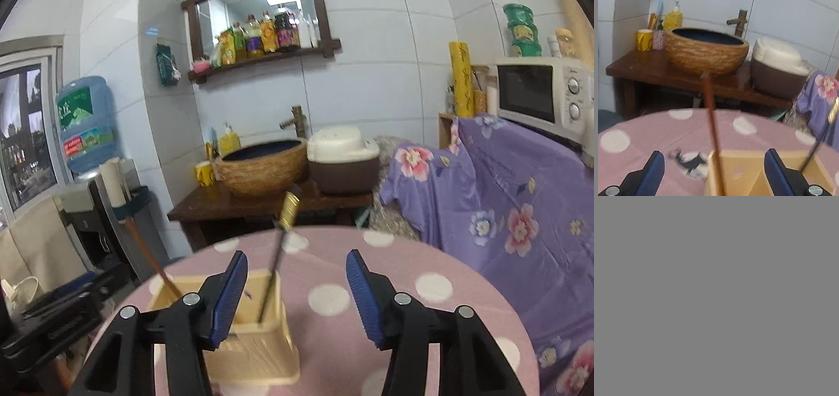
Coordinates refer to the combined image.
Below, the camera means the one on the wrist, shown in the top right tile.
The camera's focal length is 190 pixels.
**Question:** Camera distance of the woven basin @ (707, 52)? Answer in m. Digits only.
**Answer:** 0.706

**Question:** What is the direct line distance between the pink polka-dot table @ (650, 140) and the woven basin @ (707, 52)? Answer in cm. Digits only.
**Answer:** 41.4

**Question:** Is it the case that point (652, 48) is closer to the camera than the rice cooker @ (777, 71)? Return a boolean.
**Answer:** False

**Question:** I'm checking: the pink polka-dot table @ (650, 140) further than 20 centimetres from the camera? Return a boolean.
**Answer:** True

